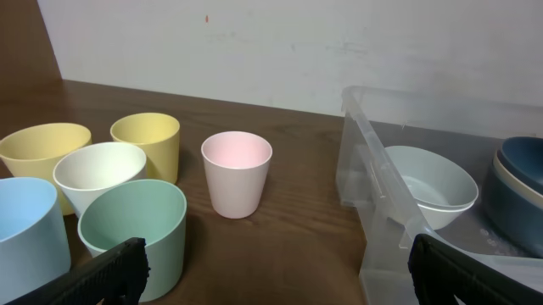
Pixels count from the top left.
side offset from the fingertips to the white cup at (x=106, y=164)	left 178 mm
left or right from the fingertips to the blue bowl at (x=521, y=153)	right
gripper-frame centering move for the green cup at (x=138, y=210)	left 124 mm, down 87 mm
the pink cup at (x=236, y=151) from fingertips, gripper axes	left 46 mm, down 76 mm, forward 237 mm
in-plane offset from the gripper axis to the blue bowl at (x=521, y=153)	right 298 mm, down 73 mm
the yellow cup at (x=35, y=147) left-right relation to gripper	left
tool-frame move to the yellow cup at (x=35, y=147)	left 265 mm, down 56 mm, forward 203 mm
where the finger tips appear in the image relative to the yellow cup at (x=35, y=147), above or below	below
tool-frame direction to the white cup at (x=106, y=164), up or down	down
